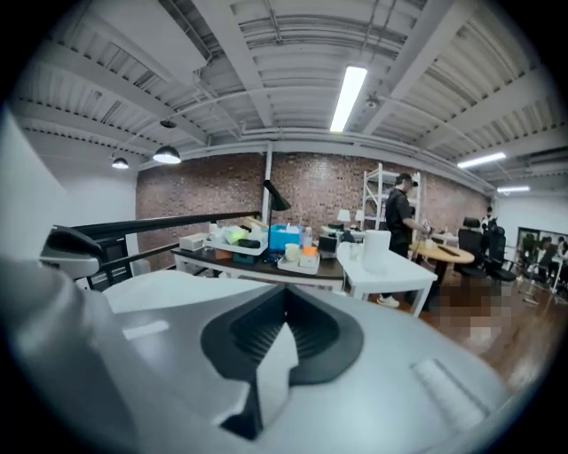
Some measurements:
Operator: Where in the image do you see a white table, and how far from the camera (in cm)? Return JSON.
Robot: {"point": [387, 265], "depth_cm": 74}
